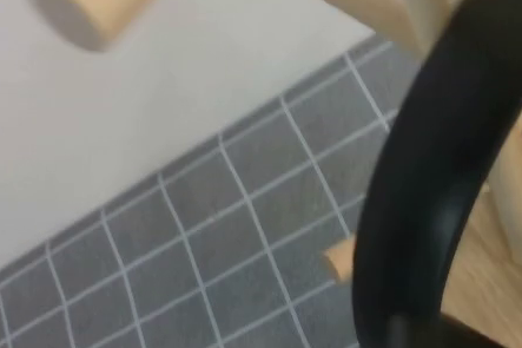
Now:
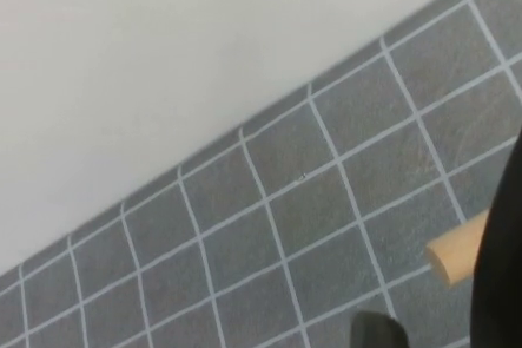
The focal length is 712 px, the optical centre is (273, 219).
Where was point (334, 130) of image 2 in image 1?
[243, 173]
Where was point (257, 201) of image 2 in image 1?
[176, 236]
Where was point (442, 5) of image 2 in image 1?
[330, 70]
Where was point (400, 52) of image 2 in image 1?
[297, 109]
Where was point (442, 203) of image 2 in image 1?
[336, 232]
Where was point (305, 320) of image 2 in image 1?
[223, 337]
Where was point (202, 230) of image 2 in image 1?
[125, 264]
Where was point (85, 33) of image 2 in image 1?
[25, 89]
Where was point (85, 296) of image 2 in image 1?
[12, 331]
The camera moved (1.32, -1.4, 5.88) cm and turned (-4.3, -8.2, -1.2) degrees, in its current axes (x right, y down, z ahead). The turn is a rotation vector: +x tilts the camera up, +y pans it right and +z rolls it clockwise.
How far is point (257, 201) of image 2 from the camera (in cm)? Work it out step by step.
In image 1: (176, 236)
Lens distortion: small
Without the rotation = (176, 236) rotated by (4.3, 8.2, 1.2) degrees = (279, 182)
Shift in x = 279 − 257 = 22 px
Pixels from centre = 279 − 273 = 6 px
Depth = (focal length × move right − pixels from centre × move ahead) ÷ shift = (712 × 1.32 − 6 × 5.88) ÷ 22 = (939.84 − 35.28) ÷ 22 = 904.56 ÷ 22 = 41.1 cm
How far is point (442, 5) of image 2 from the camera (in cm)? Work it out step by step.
In image 1: (330, 70)
Lens distortion: small
Without the rotation = (330, 70) rotated by (4.3, 8.2, 1.2) degrees = (440, 11)
Shift in y = 11 − 5 = 6 px, too small to triangulate
Estimated depth ≈ 38.8 cm
